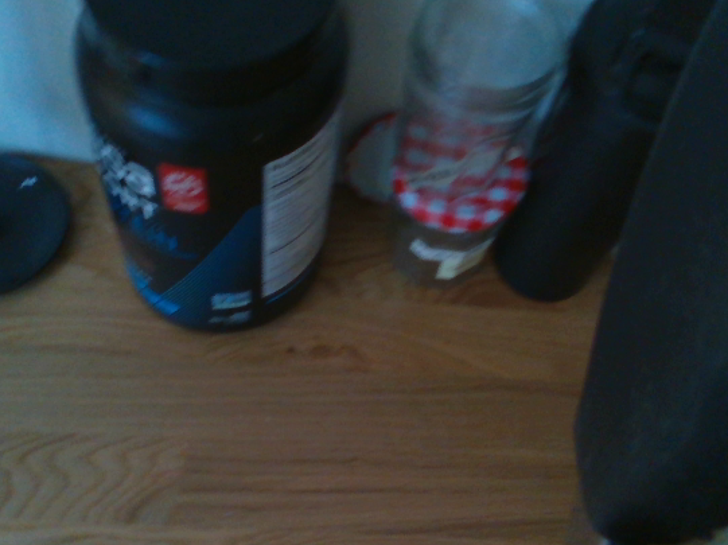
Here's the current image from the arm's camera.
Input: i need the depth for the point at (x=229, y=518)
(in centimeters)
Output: Close to 47.1 cm.
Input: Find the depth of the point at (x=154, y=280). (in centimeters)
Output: Close to 46.4 cm.
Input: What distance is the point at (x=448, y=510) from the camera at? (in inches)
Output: The depth is 19.2 in.
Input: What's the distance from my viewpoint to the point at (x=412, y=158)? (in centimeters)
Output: The point at (x=412, y=158) sits about 45.8 cm away.
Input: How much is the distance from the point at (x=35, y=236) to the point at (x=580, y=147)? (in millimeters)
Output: Around 339 mm, point to point.
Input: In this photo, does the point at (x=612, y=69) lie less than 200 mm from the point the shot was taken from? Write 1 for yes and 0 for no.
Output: 0
